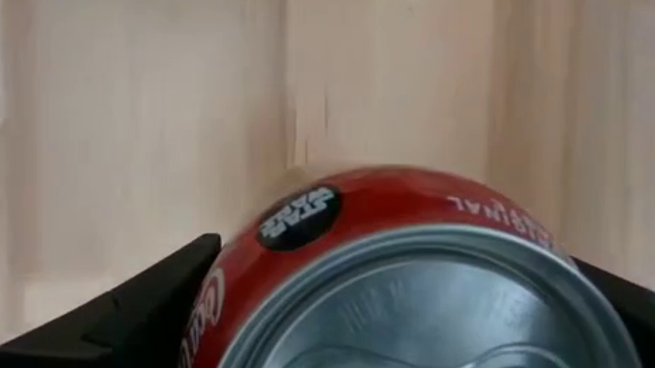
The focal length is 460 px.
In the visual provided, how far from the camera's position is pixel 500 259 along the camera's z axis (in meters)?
0.070

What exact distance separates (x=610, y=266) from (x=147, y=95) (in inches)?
11.05

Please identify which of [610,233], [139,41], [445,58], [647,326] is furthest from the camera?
[610,233]

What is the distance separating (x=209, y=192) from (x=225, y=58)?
6.9 centimetres

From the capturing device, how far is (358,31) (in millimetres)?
243

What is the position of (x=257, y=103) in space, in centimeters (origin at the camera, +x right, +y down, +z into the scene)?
(-3.6, -4.2, 23.9)

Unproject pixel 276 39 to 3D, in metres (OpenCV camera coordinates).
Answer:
(-0.027, -0.075, 0.238)

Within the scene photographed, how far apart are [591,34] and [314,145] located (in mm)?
173

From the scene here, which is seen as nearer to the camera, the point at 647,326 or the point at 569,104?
the point at 647,326

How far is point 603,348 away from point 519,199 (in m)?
0.204

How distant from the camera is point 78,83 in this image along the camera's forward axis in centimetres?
22.6

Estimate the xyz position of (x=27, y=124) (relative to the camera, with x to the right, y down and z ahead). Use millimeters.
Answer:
(-147, -29, 225)

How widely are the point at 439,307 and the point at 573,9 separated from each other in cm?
25.6

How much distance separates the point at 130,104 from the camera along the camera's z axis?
23.1cm

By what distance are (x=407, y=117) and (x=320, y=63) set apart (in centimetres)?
5.5

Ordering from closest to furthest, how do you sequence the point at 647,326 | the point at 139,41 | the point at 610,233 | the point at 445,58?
the point at 647,326 < the point at 139,41 < the point at 445,58 < the point at 610,233

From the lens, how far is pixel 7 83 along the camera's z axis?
222 millimetres

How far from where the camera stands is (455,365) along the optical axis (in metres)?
0.070

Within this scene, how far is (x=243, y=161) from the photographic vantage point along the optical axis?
0.241 metres

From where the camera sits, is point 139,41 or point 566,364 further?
point 139,41

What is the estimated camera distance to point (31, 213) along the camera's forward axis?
0.229m

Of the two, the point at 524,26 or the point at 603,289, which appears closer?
the point at 603,289

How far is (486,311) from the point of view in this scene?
70 millimetres
